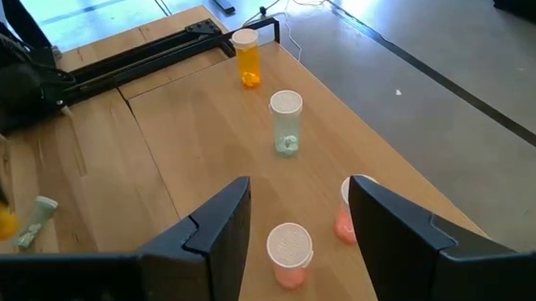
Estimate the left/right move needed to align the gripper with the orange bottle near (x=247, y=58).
left by 4.0 cm
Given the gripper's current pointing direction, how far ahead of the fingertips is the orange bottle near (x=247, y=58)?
approximately 23.1 cm
